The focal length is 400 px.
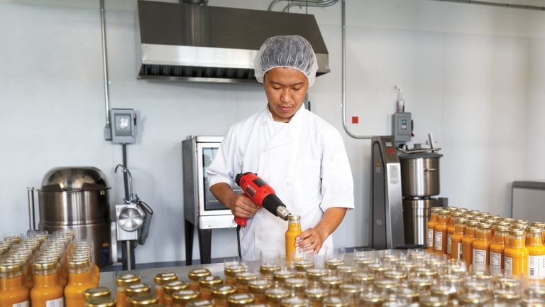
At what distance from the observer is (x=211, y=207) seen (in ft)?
9.92

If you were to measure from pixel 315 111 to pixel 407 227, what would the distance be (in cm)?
135

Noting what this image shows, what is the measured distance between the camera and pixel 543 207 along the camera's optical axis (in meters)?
3.88

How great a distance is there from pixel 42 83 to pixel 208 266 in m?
2.71

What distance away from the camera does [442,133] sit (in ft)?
13.8

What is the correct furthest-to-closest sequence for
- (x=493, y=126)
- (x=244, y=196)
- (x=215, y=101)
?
(x=493, y=126) → (x=215, y=101) → (x=244, y=196)

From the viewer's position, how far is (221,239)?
3.62 meters

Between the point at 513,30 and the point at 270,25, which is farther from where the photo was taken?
the point at 513,30

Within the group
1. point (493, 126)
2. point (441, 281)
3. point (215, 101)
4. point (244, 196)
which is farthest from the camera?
point (493, 126)

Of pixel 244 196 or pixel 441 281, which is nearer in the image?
pixel 441 281

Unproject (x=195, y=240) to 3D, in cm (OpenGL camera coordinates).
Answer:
(-68, -77, -354)

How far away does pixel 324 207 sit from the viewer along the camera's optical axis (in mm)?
1589

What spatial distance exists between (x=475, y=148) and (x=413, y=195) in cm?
127

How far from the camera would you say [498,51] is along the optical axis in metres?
4.34

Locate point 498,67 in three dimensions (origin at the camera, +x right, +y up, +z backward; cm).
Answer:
(246, 93, -433)

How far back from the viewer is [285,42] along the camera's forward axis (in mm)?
1594

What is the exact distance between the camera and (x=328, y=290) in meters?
0.80

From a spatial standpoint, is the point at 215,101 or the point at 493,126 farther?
the point at 493,126

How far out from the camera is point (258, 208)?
154cm

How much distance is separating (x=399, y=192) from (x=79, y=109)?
279cm

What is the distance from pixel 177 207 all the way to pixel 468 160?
3070 mm

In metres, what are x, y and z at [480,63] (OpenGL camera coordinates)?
(2.23, 0.96, -4.28)

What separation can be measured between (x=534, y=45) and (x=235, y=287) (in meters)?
4.93
